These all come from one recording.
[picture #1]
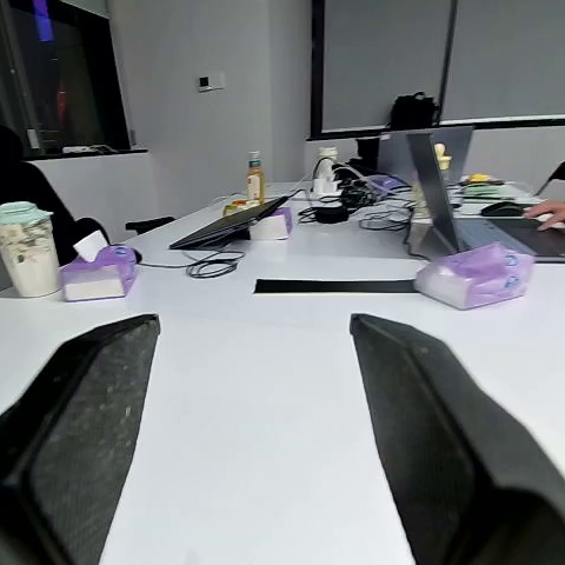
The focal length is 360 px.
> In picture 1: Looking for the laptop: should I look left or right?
right
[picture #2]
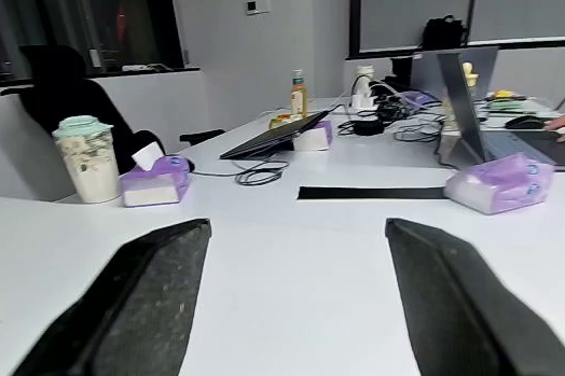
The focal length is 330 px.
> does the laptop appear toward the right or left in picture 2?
right
